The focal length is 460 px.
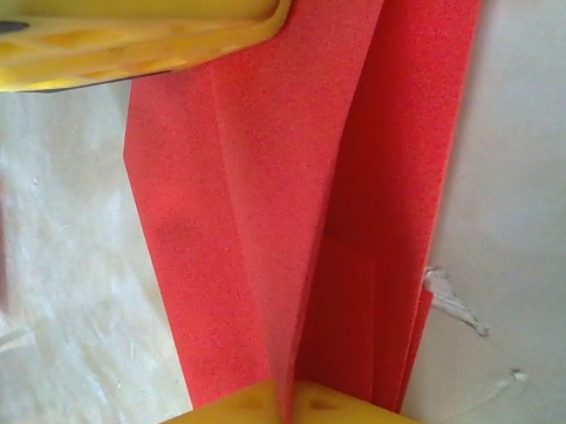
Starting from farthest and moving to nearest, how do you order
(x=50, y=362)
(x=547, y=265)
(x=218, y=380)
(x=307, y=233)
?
(x=50, y=362)
(x=218, y=380)
(x=307, y=233)
(x=547, y=265)

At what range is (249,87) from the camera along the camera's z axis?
9.2 centimetres

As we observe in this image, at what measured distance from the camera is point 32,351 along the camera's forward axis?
0.717 feet

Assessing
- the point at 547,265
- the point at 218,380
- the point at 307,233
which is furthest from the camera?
the point at 218,380

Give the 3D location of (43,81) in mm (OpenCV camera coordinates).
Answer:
(-48, -26, 94)

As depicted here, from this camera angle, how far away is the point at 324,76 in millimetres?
80

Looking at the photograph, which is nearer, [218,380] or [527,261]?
[527,261]

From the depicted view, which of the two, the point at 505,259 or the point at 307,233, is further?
the point at 307,233

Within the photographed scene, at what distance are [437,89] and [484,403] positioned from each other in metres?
0.048

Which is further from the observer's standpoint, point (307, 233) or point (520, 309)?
point (307, 233)

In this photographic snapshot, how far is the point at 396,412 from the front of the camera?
77mm

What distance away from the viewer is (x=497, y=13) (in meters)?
0.063

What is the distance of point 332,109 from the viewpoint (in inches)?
3.12

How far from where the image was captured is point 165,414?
0.442ft

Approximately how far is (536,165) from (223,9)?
1.87 inches

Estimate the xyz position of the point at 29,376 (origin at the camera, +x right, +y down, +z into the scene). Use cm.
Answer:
(-12.6, 8.2, 22.5)

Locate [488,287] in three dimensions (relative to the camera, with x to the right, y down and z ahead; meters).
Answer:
(0.030, 0.011, 0.067)

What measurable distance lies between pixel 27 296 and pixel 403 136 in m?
0.206

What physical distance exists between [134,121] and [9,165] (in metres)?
0.124

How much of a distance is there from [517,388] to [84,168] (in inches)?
5.71

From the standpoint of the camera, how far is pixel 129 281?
14.3cm

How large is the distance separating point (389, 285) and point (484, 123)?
29mm

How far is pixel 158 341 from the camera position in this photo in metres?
0.134
